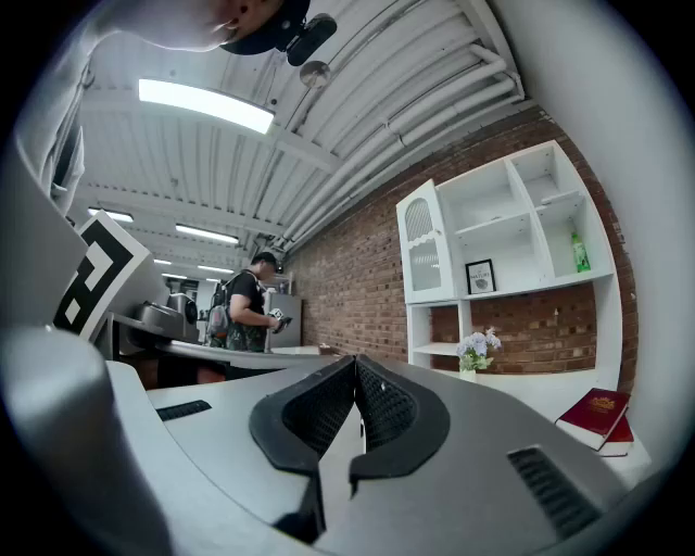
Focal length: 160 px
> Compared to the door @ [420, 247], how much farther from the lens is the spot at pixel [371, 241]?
76 cm
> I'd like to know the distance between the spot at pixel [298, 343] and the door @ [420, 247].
233 cm
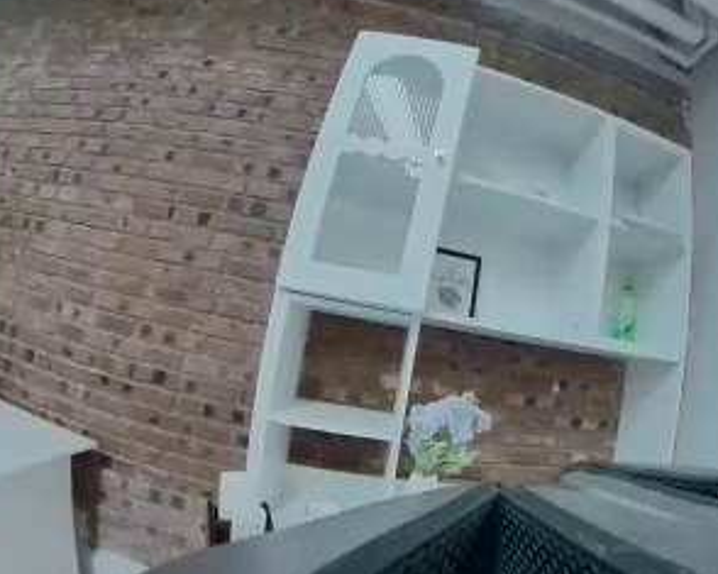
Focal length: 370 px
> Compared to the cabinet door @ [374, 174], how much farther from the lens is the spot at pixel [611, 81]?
34 cm
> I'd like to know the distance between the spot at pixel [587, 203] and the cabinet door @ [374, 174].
55 cm
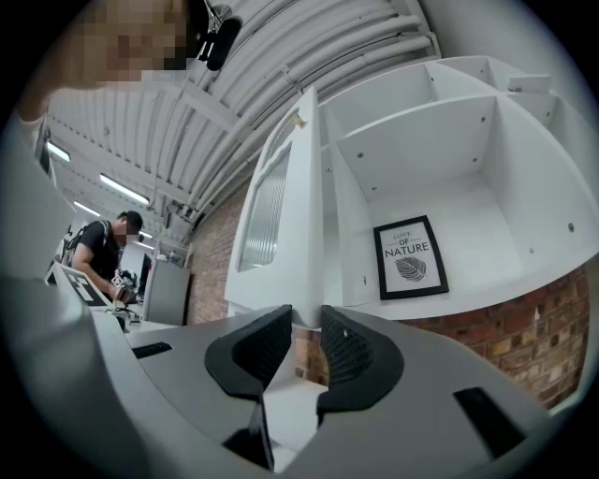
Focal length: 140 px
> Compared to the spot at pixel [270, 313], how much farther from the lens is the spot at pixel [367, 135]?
14 cm
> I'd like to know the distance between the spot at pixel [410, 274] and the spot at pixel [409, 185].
24 cm
